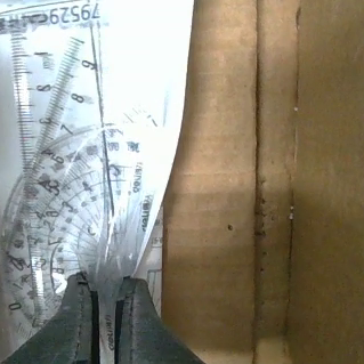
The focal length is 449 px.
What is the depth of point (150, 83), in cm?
14.3
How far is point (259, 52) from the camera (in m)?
0.143
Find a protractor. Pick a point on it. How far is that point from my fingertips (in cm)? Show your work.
Where the fingertips would meet: at (118, 290), depth ≈ 14.9 cm
Protractor: at (66, 194), depth ≈ 15.2 cm
Forward = object depth − fingertip depth = 15.2 − 14.9 = 0.3 cm
Right of the fingertips ≈ -1.8 cm
Down from the fingertips ≈ -3.2 cm
Straight-line distance = √(forward² + right² + down²) = √(0.3² + (-1.8)² + (-3.2)²) = 3.7 cm
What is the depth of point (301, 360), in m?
0.153
